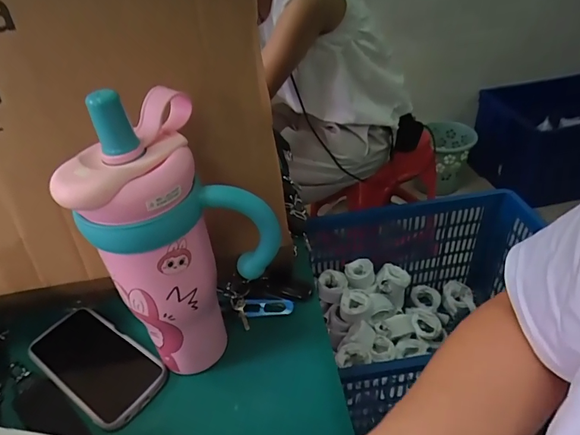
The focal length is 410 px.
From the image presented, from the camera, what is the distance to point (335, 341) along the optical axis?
113.5 centimetres

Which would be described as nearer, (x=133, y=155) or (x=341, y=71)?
(x=133, y=155)

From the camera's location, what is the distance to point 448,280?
133.2 cm

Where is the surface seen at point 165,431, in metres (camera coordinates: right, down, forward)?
(-0.121, 0.209, 0.399)

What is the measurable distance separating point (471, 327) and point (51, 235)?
414 mm

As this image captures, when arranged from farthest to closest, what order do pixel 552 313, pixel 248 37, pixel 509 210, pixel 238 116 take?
pixel 509 210 → pixel 238 116 → pixel 248 37 → pixel 552 313

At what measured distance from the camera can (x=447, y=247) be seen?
4.159 feet

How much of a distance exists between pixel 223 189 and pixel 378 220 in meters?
0.93

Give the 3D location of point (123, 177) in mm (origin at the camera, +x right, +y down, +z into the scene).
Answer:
(-120, -28, 295)

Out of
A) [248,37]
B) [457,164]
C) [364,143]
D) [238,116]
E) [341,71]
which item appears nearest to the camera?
[248,37]

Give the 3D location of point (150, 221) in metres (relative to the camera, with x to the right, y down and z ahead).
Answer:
(-0.106, 0.003, 0.310)

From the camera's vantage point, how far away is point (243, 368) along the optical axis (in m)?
0.46

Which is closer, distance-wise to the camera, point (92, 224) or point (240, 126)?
point (92, 224)

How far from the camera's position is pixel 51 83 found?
0.37 meters

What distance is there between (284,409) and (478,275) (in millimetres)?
1112

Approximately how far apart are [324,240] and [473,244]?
482 millimetres

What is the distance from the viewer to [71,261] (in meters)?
0.44

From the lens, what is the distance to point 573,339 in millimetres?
242

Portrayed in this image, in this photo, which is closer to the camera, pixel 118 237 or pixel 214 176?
pixel 118 237

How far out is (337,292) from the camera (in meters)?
1.14

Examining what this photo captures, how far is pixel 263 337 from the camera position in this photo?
0.48m

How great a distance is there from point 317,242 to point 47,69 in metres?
0.88

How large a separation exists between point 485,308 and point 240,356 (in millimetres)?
265
